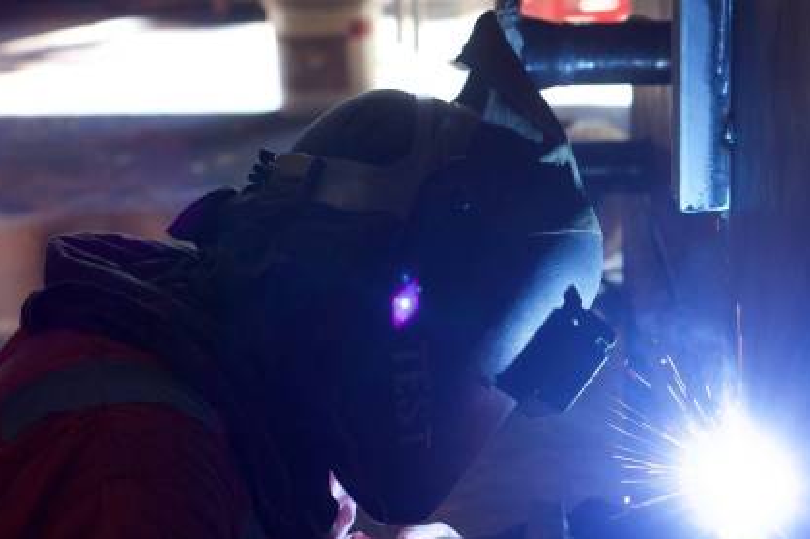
(1) Actual length of the welding helmet at (451, 275), please.
[A] 0.19 m [B] 0.06 m [C] 0.11 m [D] 0.34 m
Solution: D
(2) What's the z-distance of the welding helmet at (451, 275) from the camera?
[A] 2.58 m [B] 1.34 m
Solution: B
(3) Edge to edge, how wide is the welding helmet at (451, 275)?
[A] 0.24 m [B] 0.16 m
Solution: A
